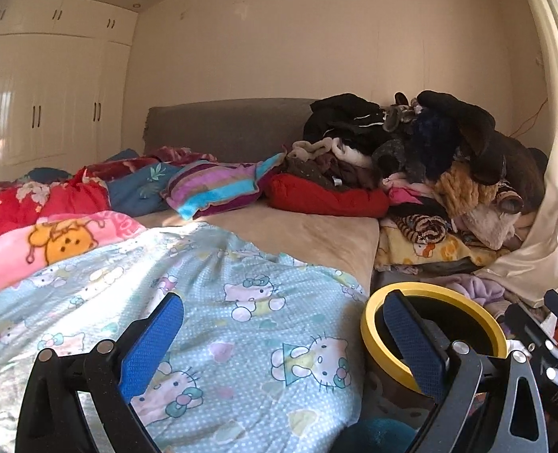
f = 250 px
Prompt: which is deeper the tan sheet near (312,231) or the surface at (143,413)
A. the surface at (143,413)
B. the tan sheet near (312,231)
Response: B. the tan sheet near (312,231)

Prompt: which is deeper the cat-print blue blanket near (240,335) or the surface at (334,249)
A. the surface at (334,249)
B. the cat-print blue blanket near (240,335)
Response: A. the surface at (334,249)

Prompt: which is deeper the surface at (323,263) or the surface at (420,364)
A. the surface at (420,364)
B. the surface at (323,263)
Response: B. the surface at (323,263)

